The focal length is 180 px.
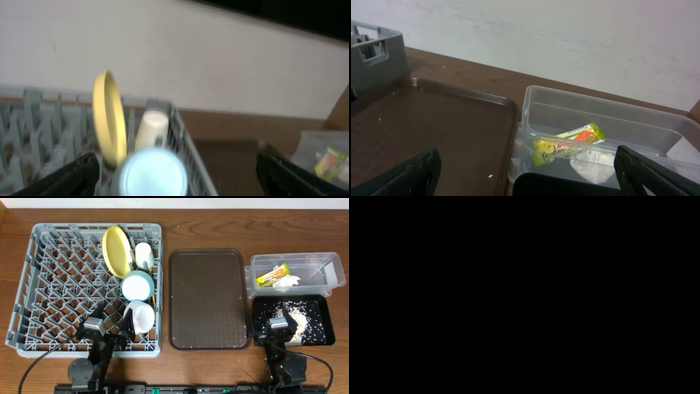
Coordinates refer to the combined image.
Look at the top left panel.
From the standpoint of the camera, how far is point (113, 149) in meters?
0.265

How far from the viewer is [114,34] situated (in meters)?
0.537

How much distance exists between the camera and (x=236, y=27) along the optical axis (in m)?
0.627

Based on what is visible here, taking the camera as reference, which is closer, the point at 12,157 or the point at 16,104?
the point at 12,157

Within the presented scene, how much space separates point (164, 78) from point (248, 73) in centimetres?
34.6

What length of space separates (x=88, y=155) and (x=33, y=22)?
568 millimetres

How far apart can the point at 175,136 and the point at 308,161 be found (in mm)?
391

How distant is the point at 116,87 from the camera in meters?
0.403

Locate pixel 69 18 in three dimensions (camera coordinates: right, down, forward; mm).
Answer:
(-299, -223, 491)

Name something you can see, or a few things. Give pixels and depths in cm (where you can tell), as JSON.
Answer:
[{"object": "blurred pale bowl", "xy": [153, 174], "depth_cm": 24.5}, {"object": "plate", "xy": [109, 117]}]

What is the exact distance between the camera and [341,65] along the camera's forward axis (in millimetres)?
822

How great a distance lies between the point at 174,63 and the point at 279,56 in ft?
1.463

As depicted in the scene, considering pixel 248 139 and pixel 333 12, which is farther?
pixel 333 12

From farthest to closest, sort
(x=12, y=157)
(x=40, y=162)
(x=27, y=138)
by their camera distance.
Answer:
(x=27, y=138), (x=40, y=162), (x=12, y=157)

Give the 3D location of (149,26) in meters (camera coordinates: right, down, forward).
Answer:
(-0.082, -0.225, 0.553)

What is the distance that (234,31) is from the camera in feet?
2.067

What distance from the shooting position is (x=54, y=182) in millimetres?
62

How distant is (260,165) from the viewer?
92 millimetres
